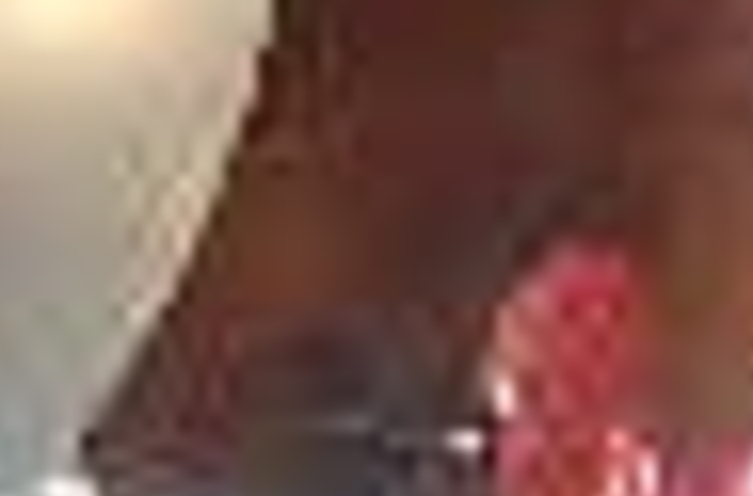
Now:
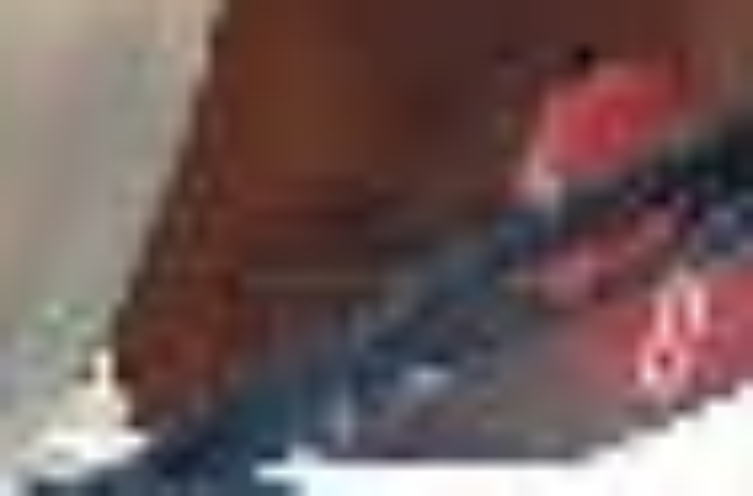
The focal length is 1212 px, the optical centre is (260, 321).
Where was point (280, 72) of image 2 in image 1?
[277, 202]
